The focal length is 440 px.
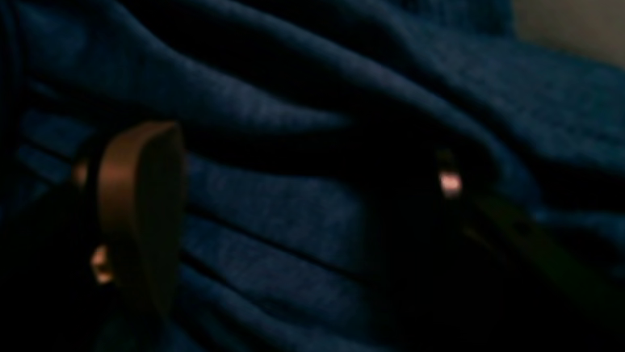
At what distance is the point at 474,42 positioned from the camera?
3.82 inches

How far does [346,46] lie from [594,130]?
52mm

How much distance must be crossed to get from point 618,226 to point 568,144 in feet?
0.059

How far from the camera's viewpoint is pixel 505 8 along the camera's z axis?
0.375 ft

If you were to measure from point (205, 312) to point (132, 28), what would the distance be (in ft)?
0.244

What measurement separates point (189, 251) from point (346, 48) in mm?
59

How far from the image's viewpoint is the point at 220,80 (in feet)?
0.329

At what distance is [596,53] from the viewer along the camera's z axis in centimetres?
11.0

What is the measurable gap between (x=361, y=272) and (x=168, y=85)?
0.206 feet

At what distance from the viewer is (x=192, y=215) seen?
4.15 inches

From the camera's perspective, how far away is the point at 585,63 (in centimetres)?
10.6

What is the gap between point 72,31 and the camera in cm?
12.0

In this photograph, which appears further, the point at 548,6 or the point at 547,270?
the point at 548,6

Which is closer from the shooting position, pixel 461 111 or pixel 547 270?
pixel 547 270

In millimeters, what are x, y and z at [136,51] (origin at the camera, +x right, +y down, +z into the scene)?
(-45, -32, 110)

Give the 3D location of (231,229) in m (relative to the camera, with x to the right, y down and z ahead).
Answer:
(-0.020, 0.013, 0.104)

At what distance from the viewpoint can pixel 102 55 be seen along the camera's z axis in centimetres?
11.5

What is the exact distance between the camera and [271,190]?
0.102 meters

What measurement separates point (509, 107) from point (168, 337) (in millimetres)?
91

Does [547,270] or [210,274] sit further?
[210,274]

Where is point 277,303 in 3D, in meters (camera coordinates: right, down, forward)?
(-0.008, 0.029, 0.099)
